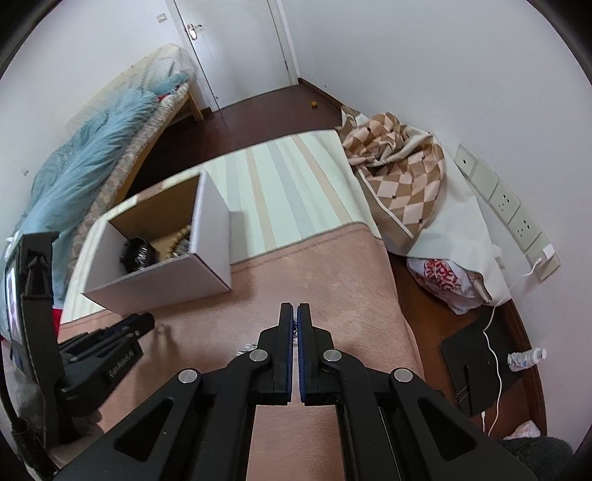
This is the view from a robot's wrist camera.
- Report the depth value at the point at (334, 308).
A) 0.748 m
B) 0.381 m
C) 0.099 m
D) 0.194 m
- D
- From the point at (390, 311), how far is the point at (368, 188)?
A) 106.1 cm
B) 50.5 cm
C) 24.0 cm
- B
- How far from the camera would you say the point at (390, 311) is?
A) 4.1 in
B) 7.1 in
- B
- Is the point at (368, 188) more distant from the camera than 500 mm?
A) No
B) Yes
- B
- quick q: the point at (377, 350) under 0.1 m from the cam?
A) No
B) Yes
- A
